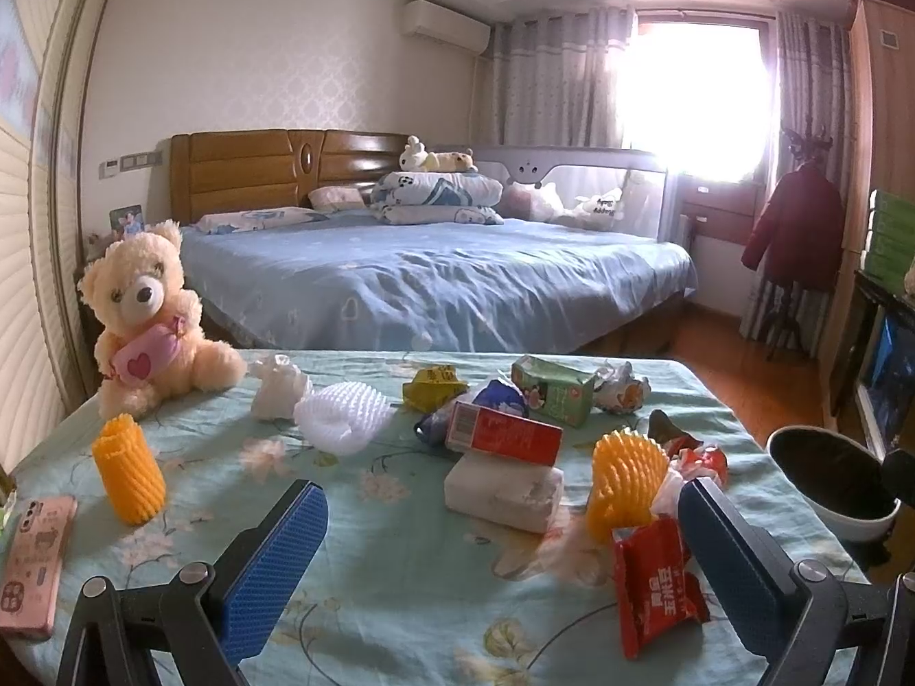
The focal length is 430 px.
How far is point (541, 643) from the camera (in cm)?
21.7
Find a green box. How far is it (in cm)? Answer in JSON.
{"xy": [557, 390], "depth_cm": 46.8}
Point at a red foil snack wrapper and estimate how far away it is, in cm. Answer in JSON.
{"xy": [660, 595], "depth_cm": 22.0}
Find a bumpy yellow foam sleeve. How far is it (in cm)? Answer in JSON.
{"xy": [629, 465], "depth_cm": 32.1}
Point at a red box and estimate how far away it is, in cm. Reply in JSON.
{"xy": [477, 428], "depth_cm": 35.8}
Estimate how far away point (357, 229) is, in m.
1.63
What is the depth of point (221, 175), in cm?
178.8
